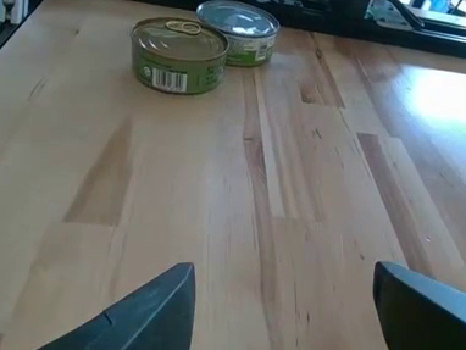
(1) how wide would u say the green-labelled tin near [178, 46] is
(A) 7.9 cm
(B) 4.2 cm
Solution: A
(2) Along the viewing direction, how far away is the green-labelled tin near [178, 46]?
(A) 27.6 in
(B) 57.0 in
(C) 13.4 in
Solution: C
